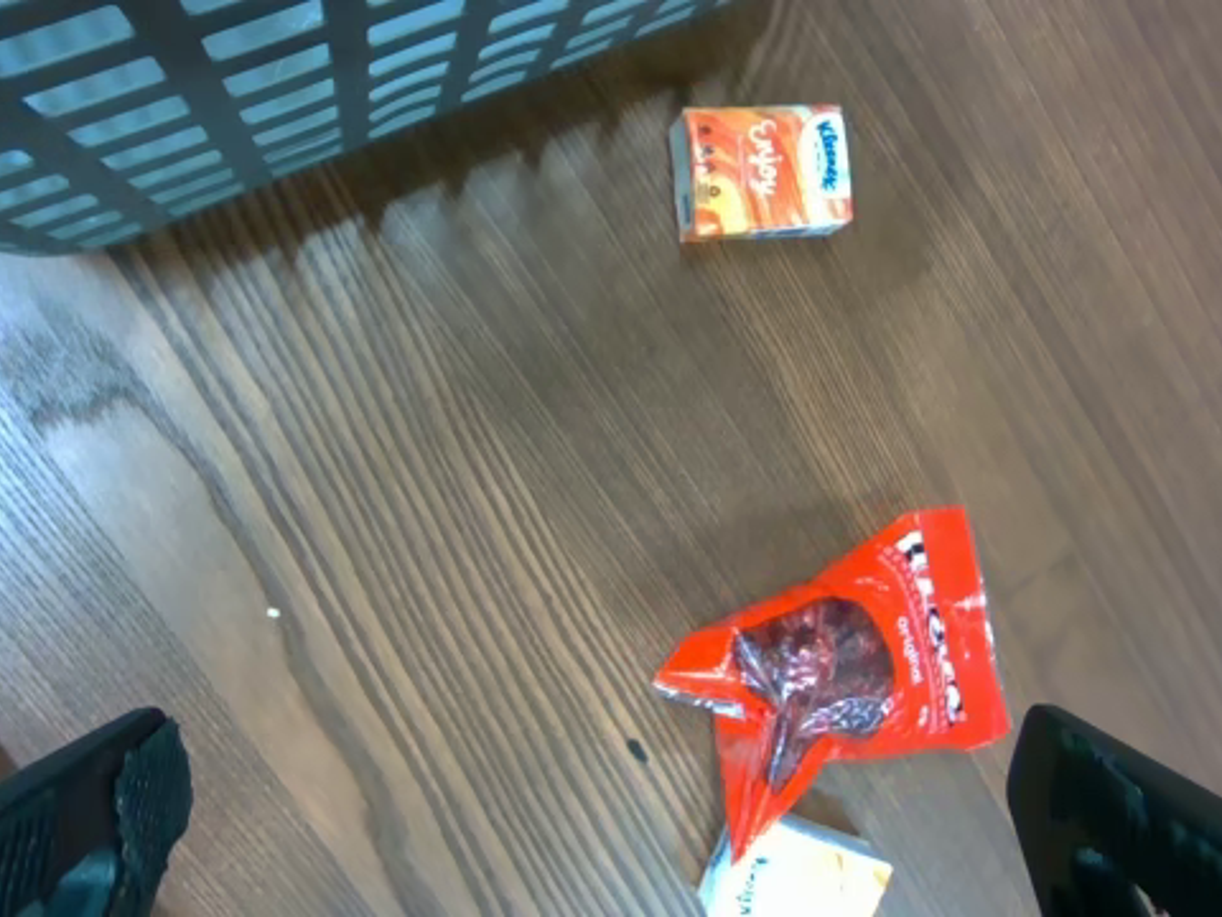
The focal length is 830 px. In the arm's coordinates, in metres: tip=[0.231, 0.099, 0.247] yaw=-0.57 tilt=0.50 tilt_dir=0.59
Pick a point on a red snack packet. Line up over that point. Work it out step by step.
Red snack packet: at (841, 676)
Spot straight below the gripper: (459, 540)
Offset right in the image ≈ 0.154 m
Offset up in the image ≈ -0.053 m
Image right, in the arm's axes = (cos(yaw), sin(yaw)) = (cos(-0.57), sin(-0.57)) = (0.842, -0.540)
Image up, in the arm's axes = (-sin(yaw), cos(yaw)) = (0.540, 0.842)
Move = offset right × image right + offset up × image up = 0.154 × (0.842, -0.540) + (-0.053) × (0.540, 0.842) = (0.101, -0.128) m
New position = tip + move = (0.231, 0.099) + (0.101, -0.128) = (0.332, -0.029) m
Distance to move = √(0.101² + (-0.128)²) = 0.163 m
Lined up already (within 0.02 m)? 0.163 ≥ 0.02, so no
